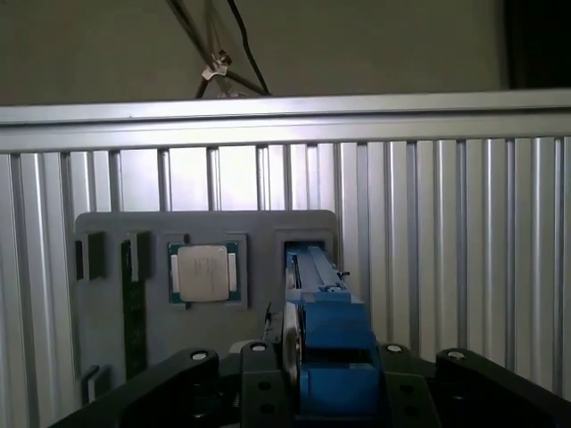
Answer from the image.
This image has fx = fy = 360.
1. Point (174, 107) or point (95, 69): which one is nearer the camera?
[1] point (95, 69)
[2] point (174, 107)
[2]
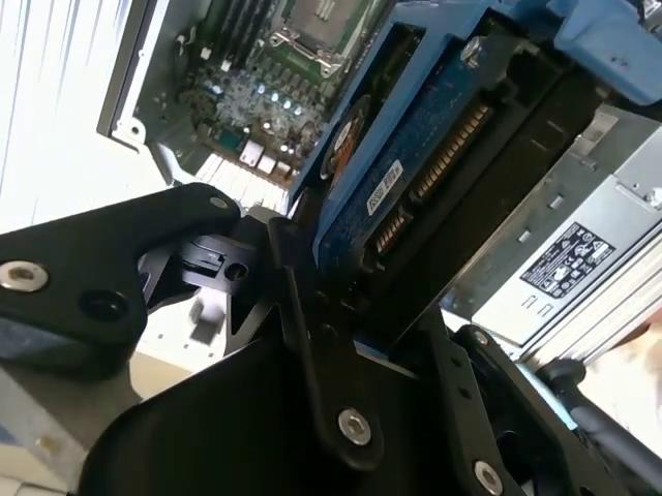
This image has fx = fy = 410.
2. Point (249, 329) or point (499, 321): which one is nearer the camera?
[1] point (249, 329)
[2] point (499, 321)
[1]
